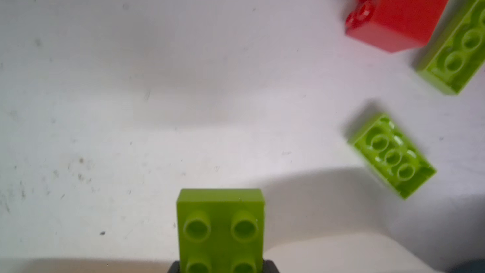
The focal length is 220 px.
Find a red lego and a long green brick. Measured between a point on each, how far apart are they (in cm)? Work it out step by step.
Red lego: at (402, 2), depth ≈ 13.3 cm
Long green brick: at (222, 215), depth ≈ 7.8 cm
Difference in the image plane ≈ 15.0 cm
Depth difference = 13.3 − 7.8 = 5.5 cm
Distance = √(difference in the image plane² + depth difference²) = √(15.0² + 5.5²) = 16.0 cm
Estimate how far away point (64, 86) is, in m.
0.182
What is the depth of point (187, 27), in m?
0.168
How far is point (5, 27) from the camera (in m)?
0.174
